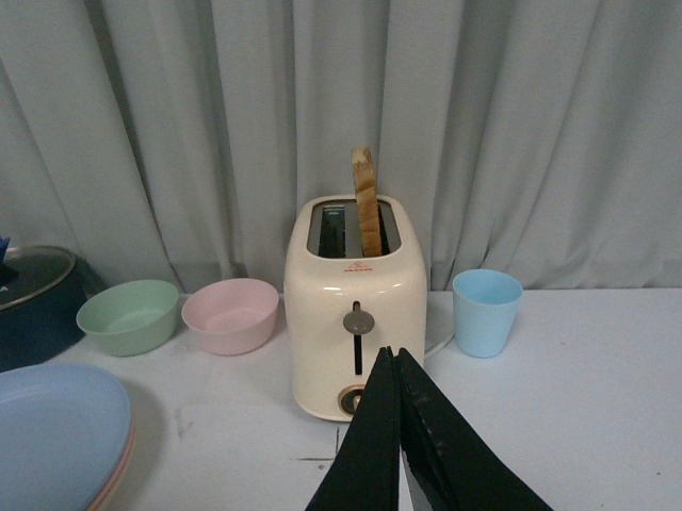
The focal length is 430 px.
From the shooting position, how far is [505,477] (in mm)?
62

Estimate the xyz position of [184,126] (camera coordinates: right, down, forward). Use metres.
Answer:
(-0.178, -0.153, 0.481)

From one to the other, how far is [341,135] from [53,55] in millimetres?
312

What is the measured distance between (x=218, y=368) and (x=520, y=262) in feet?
1.38

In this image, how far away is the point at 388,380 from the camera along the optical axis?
85mm

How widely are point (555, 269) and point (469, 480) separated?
0.60 m

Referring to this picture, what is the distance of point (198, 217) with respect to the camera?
1.829 ft

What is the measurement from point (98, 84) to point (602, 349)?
64.7 centimetres

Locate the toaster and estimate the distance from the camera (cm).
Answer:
(357, 309), 34.4 cm

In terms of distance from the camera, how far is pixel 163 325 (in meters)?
0.52

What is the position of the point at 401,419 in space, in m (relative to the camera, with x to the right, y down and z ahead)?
(0.011, 0.029, 0.077)

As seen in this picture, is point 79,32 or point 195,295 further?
point 195,295

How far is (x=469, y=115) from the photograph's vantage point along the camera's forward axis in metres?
0.49

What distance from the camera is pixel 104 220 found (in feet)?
1.80

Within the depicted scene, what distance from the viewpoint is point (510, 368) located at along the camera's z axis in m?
0.48

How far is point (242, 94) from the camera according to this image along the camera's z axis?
18.39 inches

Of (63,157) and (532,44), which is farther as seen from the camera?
(63,157)

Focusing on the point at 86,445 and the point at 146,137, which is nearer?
the point at 86,445
